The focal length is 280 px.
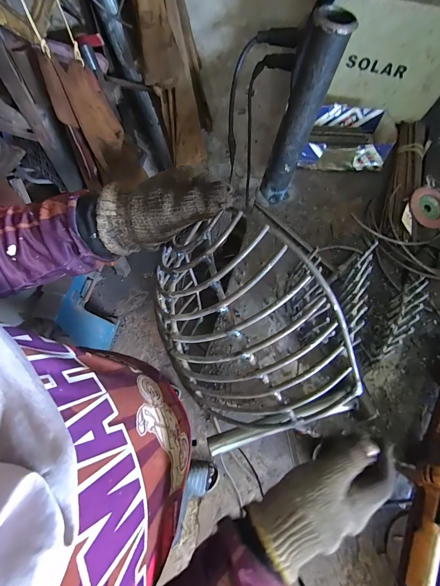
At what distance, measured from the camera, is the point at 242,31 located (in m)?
0.794

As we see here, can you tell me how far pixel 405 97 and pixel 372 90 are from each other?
0.075 meters

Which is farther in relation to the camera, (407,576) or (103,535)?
(407,576)

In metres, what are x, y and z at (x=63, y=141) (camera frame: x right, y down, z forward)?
(-0.448, -0.435, 0.807)

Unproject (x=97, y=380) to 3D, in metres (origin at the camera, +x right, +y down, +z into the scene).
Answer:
(-0.120, 0.084, 0.281)

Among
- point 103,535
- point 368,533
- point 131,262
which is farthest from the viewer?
point 131,262

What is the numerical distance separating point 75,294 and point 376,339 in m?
0.977

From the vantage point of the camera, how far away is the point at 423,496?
0.365 metres

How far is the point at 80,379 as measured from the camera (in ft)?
0.869

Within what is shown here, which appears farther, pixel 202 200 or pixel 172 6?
pixel 172 6

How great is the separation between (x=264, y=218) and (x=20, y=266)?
419 mm

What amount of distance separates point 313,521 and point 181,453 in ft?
0.504

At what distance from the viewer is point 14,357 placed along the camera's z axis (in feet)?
0.648

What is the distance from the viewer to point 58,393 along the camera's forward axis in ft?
0.776

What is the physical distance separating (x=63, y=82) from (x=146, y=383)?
67.5 centimetres

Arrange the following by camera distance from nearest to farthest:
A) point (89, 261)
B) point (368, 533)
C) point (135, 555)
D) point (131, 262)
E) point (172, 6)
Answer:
point (135, 555), point (89, 261), point (172, 6), point (368, 533), point (131, 262)

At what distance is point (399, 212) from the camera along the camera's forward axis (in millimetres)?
550

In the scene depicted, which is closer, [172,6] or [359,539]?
[172,6]

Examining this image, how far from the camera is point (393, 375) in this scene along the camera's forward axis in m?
0.456

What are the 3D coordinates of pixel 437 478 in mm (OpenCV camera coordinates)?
(263, 223, 348)

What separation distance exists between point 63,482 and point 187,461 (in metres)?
0.215

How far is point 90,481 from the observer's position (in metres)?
0.218

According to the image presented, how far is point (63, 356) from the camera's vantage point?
0.898 feet
